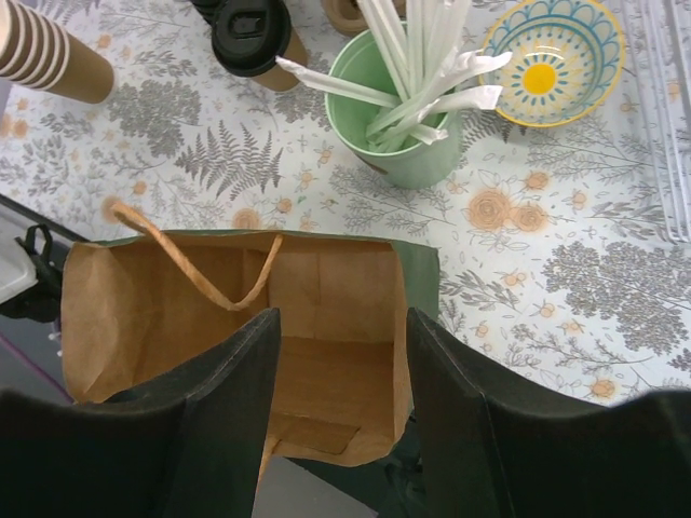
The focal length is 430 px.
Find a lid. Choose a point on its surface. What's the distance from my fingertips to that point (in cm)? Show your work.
Where the fingertips would meet: at (341, 318), depth ≈ 14.9 cm
Lid: at (253, 29), depth ≈ 41.5 cm
Ahead = object depth − fingertip depth = 41.5 − 14.9 = 26.6 cm
Right of the fingertips ≈ -9.0 cm
Down from the fingertips ≈ -25.0 cm
Distance = √(ahead² + right² + down²) = √(26.6² + (-9.0)² + (-25.0)²) = 37.6 cm
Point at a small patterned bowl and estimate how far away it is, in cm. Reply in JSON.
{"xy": [567, 43], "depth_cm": 41.3}
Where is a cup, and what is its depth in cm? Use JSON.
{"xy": [418, 166], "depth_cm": 37.4}
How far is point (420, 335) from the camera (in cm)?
12.1
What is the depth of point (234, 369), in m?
0.090
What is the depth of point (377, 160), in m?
0.345
